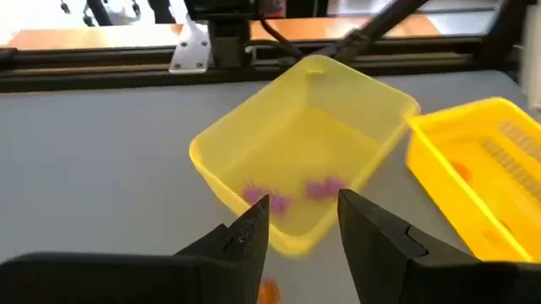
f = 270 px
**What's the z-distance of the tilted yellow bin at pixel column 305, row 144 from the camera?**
12.1 in.

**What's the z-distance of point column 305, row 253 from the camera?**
9.1 in.

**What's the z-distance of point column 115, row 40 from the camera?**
17.2 in.

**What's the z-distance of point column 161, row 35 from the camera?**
17.5 in.

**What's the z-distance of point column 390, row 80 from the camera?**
14.7 in.

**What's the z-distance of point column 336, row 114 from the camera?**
12.7 in.

